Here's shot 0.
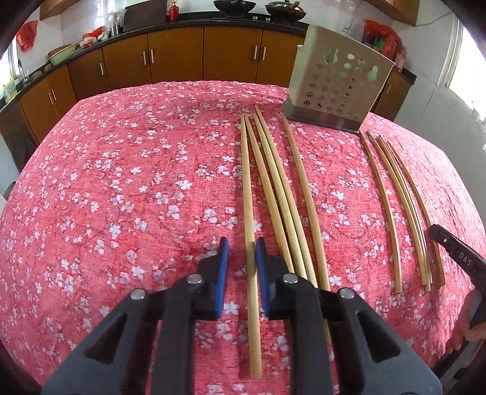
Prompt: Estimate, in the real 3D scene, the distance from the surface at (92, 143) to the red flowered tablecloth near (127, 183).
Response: 11.3 cm

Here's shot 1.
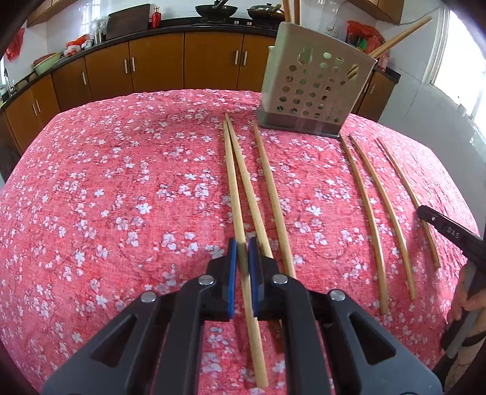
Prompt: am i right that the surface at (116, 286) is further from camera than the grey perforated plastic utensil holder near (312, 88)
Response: No

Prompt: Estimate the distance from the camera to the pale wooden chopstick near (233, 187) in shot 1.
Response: 15.8 cm

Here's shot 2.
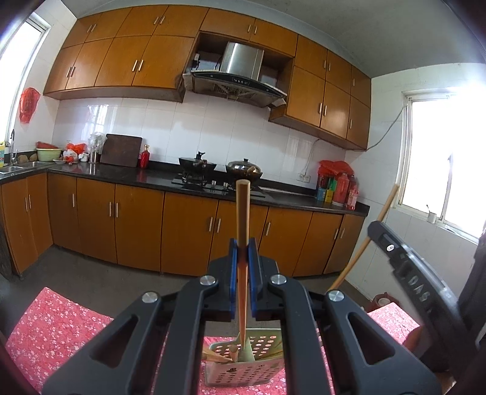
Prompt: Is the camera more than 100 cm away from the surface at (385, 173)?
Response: Yes

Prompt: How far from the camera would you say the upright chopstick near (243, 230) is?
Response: 10.8 cm

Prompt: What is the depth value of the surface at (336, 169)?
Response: 184.1 cm

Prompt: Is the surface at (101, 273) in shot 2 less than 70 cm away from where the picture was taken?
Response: No

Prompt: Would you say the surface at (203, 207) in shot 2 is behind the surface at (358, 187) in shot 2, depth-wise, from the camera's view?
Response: No

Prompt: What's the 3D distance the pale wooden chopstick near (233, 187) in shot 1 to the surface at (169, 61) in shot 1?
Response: 125.3 cm

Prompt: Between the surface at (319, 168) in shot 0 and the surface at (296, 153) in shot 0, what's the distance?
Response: 3.0 cm

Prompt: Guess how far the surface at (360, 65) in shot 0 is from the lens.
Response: 15.6 cm

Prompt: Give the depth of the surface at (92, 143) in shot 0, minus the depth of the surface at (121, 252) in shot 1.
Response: 6.8 cm

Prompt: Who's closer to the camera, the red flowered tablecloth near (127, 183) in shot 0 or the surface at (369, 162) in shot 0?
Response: The red flowered tablecloth near (127, 183) in shot 0

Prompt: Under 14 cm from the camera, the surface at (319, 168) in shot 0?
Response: No

